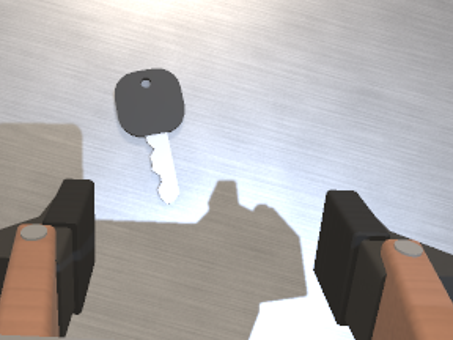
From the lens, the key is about 18.0cm away.
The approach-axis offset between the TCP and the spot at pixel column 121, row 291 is 4.2cm.
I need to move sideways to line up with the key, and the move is 1.6cm left.
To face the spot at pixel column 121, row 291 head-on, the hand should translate 2.6cm left and 5.3cm down.
